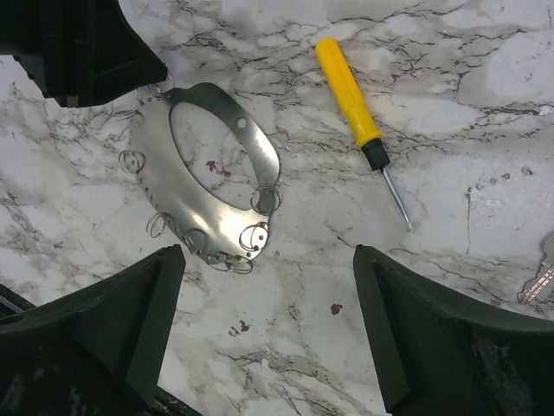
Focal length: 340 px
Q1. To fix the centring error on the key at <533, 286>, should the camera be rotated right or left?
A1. right

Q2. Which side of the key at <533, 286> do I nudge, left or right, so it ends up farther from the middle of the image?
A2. left

